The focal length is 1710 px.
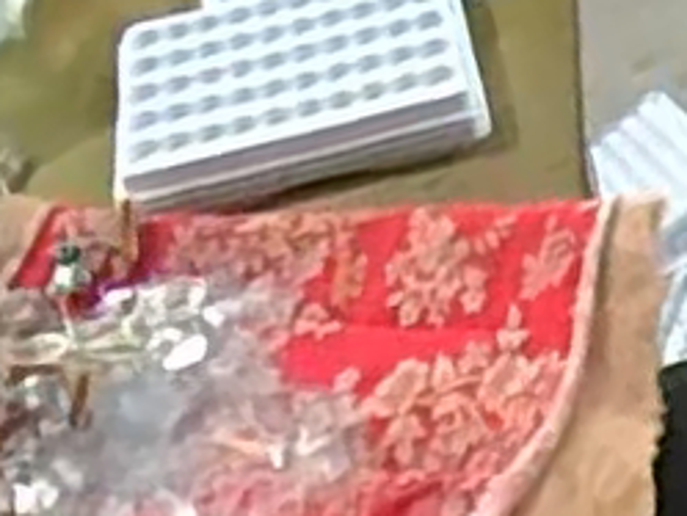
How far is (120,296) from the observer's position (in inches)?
21.00

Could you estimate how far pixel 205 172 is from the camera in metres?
0.572

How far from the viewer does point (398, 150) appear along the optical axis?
566mm

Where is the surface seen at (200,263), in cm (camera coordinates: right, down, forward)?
(-4.4, 0.1, 54.3)

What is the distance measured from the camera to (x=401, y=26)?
0.594 m

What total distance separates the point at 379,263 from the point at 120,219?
91 mm

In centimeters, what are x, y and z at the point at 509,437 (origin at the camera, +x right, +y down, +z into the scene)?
(4.5, 4.8, 46.3)

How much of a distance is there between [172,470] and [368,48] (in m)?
0.175

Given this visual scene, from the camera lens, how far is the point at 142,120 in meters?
0.594

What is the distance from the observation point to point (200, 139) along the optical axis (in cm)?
58.2

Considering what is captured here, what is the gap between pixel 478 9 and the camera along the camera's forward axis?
0.613 metres

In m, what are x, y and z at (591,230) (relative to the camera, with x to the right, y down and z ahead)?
(0.073, -0.008, 0.500)

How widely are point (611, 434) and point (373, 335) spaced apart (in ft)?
0.276

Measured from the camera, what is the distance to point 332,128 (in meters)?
0.571

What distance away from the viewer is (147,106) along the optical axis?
0.596 m
